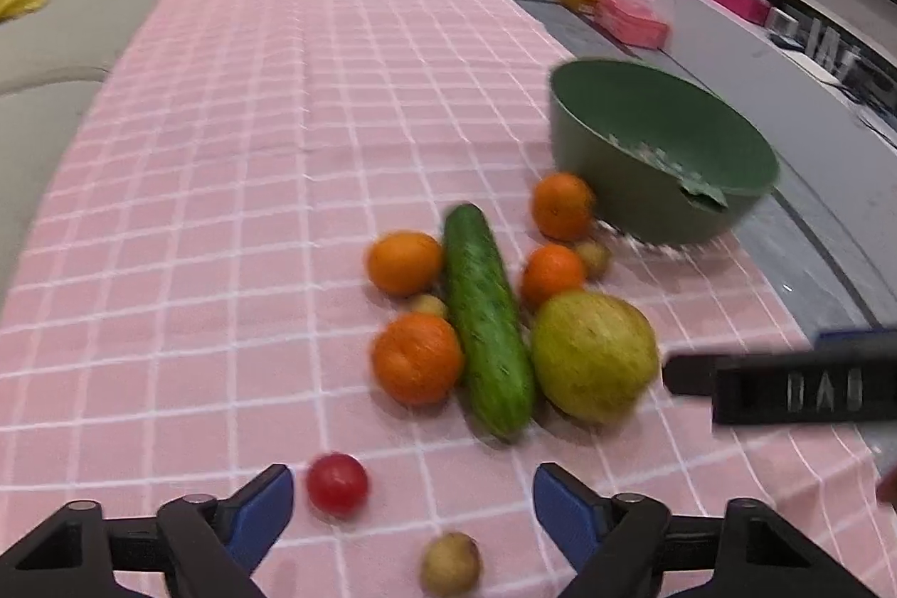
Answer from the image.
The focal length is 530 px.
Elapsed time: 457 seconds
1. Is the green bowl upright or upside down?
The green bowl is upright.
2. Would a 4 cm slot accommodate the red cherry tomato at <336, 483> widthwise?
Yes
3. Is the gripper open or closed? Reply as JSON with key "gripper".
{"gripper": "open"}
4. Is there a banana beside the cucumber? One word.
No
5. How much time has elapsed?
457 seconds have elapsed.
